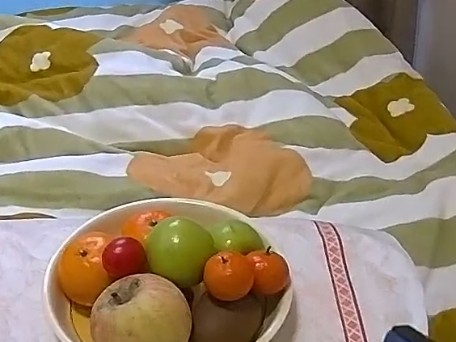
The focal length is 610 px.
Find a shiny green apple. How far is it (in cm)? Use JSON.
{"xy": [180, 246], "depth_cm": 45.8}
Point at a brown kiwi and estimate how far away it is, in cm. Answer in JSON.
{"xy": [230, 327], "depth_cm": 43.8}
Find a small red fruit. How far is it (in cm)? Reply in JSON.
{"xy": [124, 253], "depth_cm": 45.5}
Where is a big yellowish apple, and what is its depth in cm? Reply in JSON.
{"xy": [141, 320], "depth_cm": 40.3}
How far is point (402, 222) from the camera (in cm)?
80.6
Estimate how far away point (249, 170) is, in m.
0.932
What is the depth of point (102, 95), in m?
1.065
